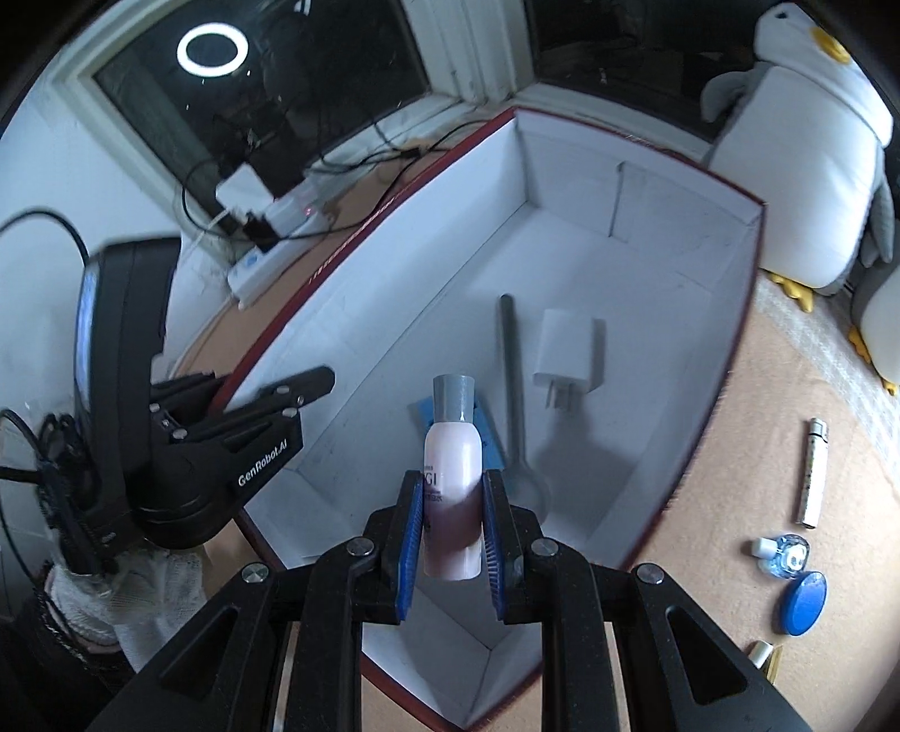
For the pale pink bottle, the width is 2 cm.
